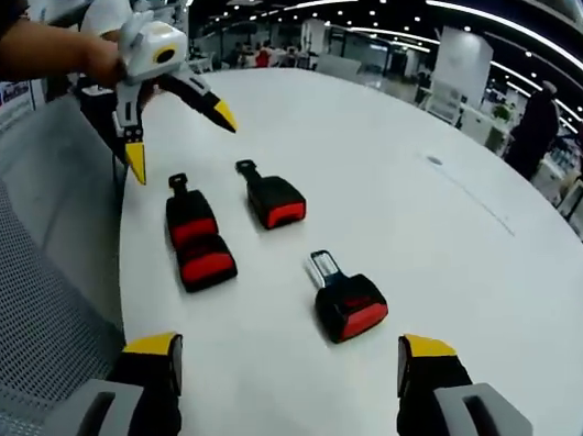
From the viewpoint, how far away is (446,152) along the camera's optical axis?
0.53 meters

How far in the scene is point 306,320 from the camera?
18.5cm

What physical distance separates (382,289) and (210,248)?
16.9cm

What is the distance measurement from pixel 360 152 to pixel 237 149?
0.770 ft

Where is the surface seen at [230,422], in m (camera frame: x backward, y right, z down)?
(-0.115, -0.042, 0.146)

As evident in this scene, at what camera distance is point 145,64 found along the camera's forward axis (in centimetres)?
18.0

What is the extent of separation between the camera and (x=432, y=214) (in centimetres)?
30.8

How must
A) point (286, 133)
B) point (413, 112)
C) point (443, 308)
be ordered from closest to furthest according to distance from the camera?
point (443, 308), point (286, 133), point (413, 112)

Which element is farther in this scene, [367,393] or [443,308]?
[443,308]

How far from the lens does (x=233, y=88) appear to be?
84.6 cm

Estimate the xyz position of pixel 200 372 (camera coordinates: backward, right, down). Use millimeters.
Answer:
(-141, -69, 119)

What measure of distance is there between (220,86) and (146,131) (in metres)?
0.55

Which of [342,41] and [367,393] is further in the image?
[342,41]

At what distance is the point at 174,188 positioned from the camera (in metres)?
0.30

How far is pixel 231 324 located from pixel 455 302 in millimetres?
235

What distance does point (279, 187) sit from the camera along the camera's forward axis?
0.892 feet

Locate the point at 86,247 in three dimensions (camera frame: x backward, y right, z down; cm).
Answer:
(-19.6, -24.2, 3.3)

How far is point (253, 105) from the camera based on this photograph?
2.063 ft

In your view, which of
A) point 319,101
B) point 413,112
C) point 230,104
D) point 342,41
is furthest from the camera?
point 342,41

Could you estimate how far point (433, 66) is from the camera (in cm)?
340.5

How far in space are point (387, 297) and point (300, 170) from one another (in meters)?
0.23

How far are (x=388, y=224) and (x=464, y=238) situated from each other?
133 millimetres

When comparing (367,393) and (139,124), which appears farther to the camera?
(139,124)
